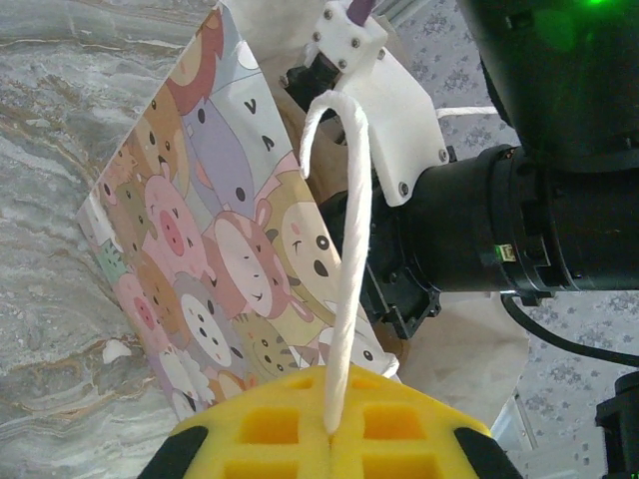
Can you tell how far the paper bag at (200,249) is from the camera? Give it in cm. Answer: 18.0
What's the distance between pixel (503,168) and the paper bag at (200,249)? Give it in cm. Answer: 13.1
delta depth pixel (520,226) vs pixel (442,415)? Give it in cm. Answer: 6.3
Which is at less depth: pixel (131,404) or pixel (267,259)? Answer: pixel (267,259)
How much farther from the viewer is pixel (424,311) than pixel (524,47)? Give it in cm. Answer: 8.4
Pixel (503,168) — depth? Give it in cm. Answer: 13.8
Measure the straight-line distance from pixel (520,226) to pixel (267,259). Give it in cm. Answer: 8.9
